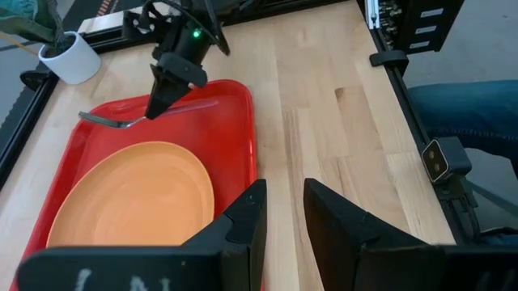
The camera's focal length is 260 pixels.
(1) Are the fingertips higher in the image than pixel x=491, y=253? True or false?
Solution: True
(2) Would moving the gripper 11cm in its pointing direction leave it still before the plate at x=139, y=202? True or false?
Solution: True
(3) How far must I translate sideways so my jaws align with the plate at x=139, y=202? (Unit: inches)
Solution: left: 7.9
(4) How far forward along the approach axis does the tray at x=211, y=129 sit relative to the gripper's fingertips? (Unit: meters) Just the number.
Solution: 0.344
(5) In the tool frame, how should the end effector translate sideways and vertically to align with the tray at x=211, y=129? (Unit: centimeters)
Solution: left: 9.8; down: 7.0
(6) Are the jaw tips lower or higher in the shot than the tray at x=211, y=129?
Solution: Lower
